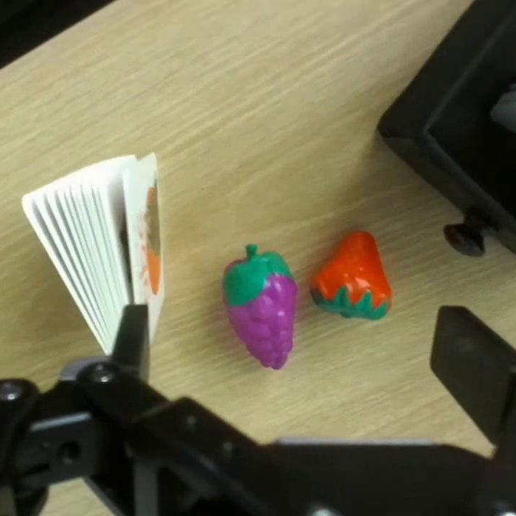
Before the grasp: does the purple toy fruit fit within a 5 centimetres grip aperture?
Yes
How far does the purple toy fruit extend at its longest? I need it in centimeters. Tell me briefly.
Somewhere around 6.3 centimetres.
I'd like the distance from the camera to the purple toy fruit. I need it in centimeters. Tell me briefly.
It's about 29.0 centimetres away.
